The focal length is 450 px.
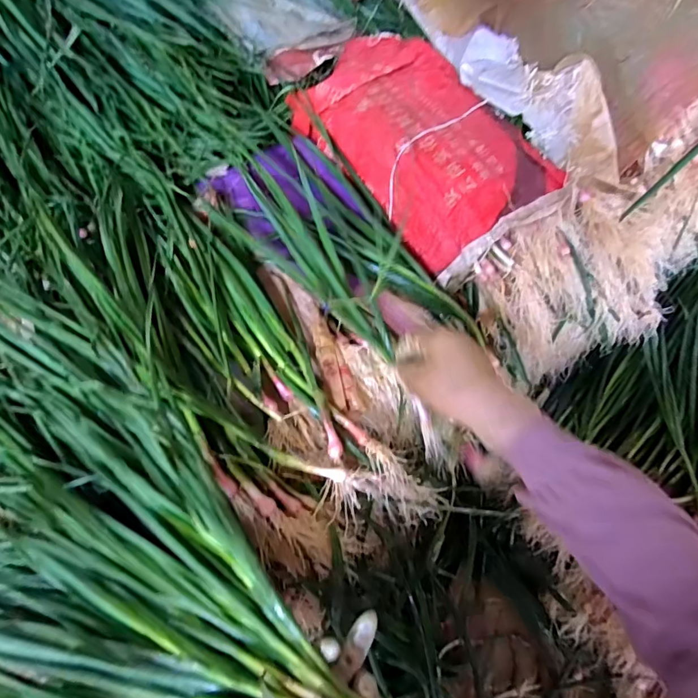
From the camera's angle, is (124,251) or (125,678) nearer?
(125,678)

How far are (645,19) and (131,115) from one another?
2.170 feet

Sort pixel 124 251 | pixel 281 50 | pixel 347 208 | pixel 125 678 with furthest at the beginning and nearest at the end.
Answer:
pixel 281 50
pixel 347 208
pixel 124 251
pixel 125 678

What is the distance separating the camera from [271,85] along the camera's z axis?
712 millimetres

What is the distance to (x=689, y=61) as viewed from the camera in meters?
0.483

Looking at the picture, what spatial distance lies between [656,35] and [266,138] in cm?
47.3

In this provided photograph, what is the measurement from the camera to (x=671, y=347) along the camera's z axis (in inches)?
23.69

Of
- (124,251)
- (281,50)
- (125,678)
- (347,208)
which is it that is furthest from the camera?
(281,50)

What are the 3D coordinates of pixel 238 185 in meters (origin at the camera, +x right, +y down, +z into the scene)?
(-0.149, -0.221, 0.611)

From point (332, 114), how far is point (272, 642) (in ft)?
1.943

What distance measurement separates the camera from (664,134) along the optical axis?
51.2 cm

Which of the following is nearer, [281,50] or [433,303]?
[433,303]

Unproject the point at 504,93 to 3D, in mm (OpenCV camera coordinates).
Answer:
(197, -325, 575)

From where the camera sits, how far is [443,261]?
564 mm

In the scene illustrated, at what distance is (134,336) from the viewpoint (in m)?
0.471

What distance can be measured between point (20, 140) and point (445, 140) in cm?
60.4

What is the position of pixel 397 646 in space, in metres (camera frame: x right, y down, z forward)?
(0.055, 0.341, 0.519)

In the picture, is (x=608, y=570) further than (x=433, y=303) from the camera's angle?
No

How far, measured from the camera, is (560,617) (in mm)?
577

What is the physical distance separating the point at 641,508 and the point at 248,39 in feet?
2.534

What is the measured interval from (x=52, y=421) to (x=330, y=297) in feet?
1.119

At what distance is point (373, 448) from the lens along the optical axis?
0.452m

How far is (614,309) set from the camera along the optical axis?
1.892ft
